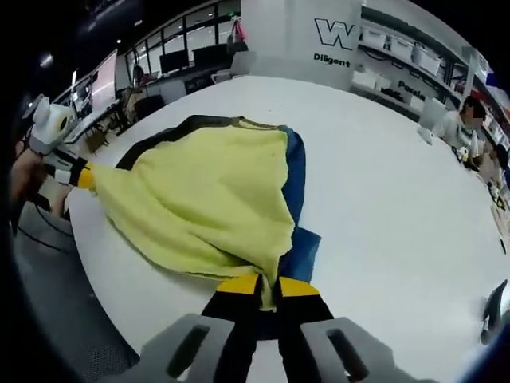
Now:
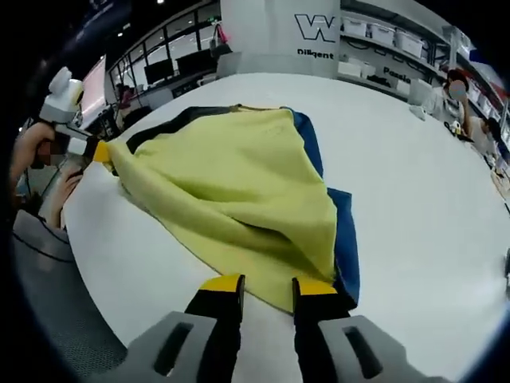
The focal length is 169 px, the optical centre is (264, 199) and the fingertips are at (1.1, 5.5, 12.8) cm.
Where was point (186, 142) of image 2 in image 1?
[183, 157]
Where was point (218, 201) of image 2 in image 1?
[198, 224]
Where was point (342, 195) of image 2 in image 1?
[311, 237]
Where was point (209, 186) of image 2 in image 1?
[191, 209]
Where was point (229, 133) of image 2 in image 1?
[224, 153]
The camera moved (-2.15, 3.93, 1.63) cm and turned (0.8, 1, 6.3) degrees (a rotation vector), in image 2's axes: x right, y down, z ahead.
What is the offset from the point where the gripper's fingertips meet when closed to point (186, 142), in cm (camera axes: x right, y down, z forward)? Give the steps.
Same point in image 1: (183, 157)
Lens distortion: too large to triangulate
Depth by eye ≈ 24.6 cm
Right of the camera ≈ -12.8 cm
Down from the camera ≈ -9.4 cm
Offset = (right, down, depth) − fingertips = (-12.8, -9.4, 24.6) − (1.1, 5.5, 12.8) = (-13.9, -14.9, 11.8) cm
Between the fingers? no
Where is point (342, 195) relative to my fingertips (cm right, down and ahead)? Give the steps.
Same point in image 1: (311, 237)
Lens distortion: small
With the camera's turn undone = (311, 237) rotated by (-0.8, -1, -6.3) degrees = (312, 234)
Parallax in y = 234 − 195 = 39 px
Pixels from centre = 234 − 199 = 35 px
Depth = (focal length × move down − pixels from centre × move ahead) / parallax = (169 × 3.93 − 35 × 1.63) / 39 = (664.17 − 57.05) / 39 = 607.12 / 39 = 15.6 cm
Right of the camera ≈ 7.8 cm
Down from the camera ≈ -0.4 cm
Offset = (right, down, depth) − fingertips = (7.8, -0.4, 15.6) − (1.1, 5.5, 12.8) = (6.7, -5.9, 2.8) cm
Between the fingers? no
